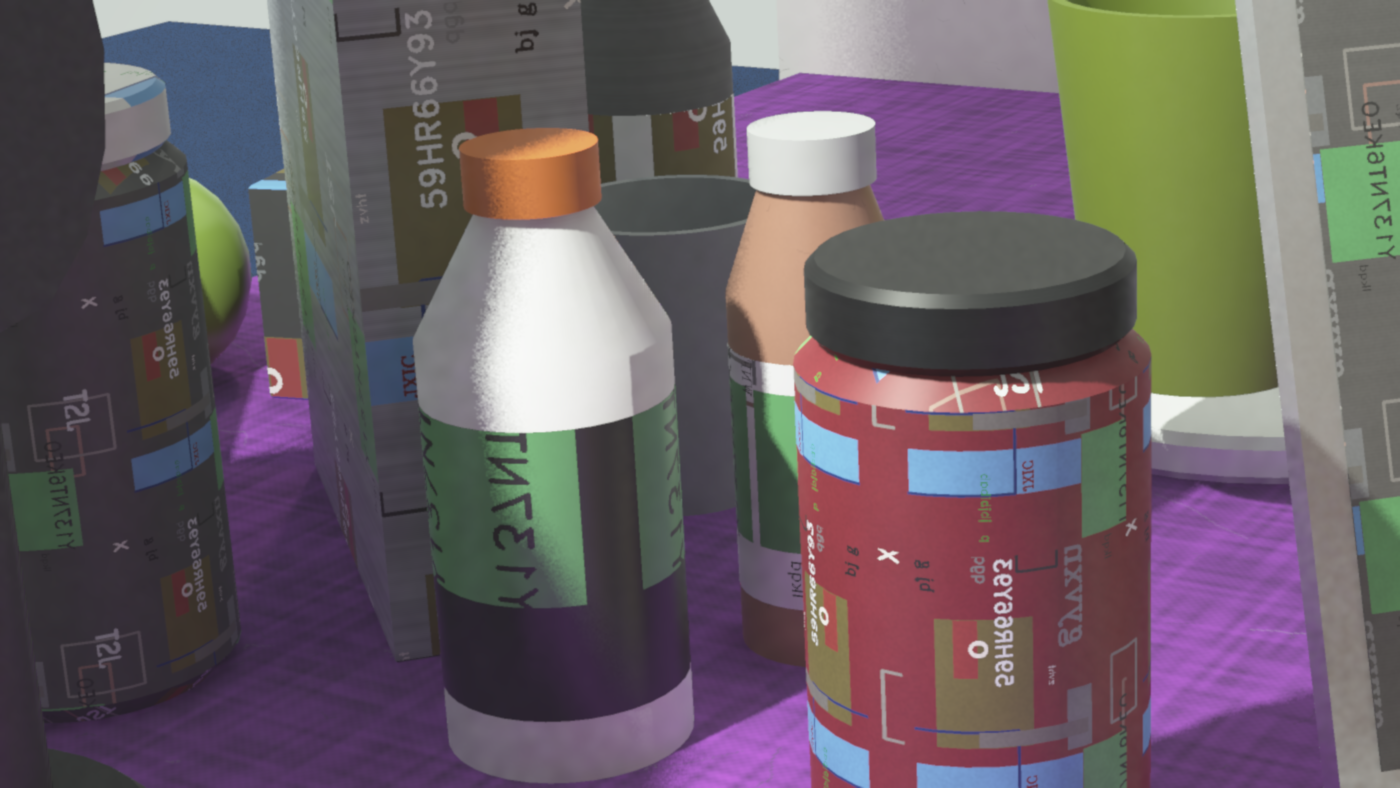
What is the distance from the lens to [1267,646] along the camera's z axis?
2.094 feet

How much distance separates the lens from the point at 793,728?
1.998 feet

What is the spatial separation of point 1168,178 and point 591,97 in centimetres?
20.9

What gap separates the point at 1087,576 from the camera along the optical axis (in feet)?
1.559

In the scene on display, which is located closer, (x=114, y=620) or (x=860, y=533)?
(x=860, y=533)

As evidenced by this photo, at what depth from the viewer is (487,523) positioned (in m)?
0.572

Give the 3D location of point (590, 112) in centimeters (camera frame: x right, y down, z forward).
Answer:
(-3.3, -8.5, 80.3)

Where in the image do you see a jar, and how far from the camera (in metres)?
(975,505), 0.466 metres

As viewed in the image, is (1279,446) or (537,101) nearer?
(537,101)

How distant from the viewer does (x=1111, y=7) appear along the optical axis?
70.9 centimetres

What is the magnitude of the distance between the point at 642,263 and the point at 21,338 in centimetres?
18.0

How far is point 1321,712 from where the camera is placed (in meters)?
0.532

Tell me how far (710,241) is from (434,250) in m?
0.106

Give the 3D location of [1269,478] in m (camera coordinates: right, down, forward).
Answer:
(0.159, 0.024, 0.739)

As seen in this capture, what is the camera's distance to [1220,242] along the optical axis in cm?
66.5

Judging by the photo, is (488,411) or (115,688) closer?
(488,411)

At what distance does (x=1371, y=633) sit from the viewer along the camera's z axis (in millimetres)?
528

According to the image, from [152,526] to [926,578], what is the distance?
0.740ft
